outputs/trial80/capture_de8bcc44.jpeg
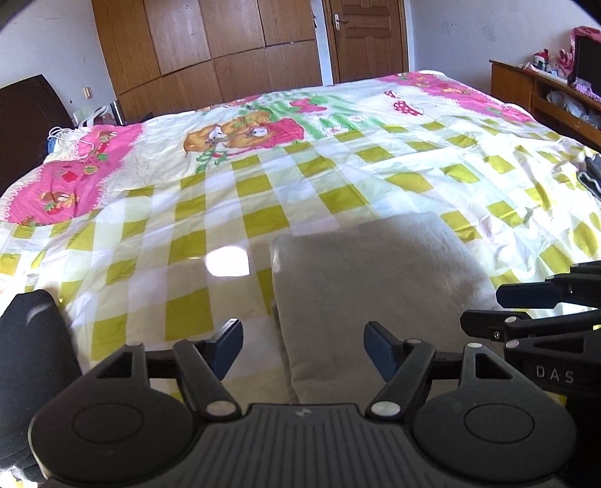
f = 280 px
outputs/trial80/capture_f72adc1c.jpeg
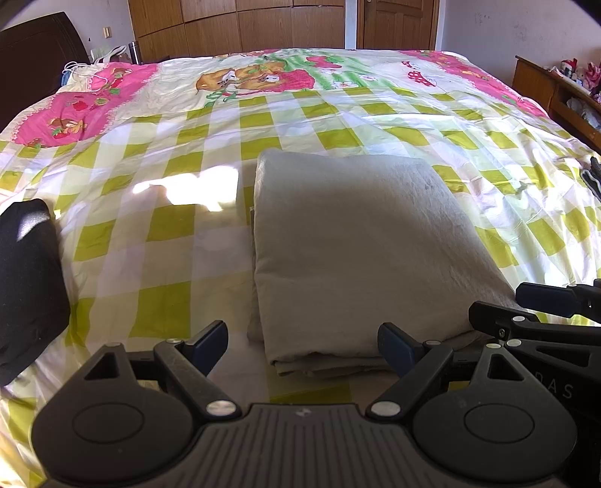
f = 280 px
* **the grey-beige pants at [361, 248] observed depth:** 21.5 cm
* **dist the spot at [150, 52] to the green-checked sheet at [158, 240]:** 237.8 cm
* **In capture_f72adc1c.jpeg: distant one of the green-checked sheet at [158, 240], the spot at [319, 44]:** The spot at [319, 44]
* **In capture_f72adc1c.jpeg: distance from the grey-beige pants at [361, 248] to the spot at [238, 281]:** 10.6 cm
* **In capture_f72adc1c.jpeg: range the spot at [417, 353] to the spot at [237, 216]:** 23.2 cm
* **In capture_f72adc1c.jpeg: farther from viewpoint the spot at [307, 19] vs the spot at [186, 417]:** The spot at [307, 19]
